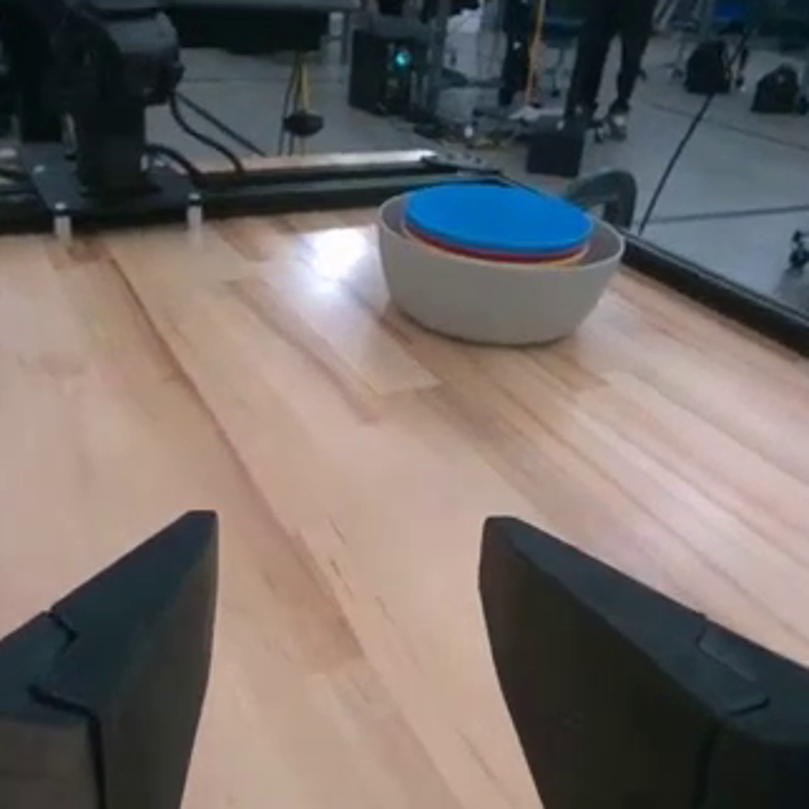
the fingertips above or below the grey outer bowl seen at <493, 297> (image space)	Below.
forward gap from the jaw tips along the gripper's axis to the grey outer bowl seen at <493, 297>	15.2 inches.
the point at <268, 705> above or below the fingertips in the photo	Below.
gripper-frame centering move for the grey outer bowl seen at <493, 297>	Right by 4.4 inches, then down by 2.2 inches.
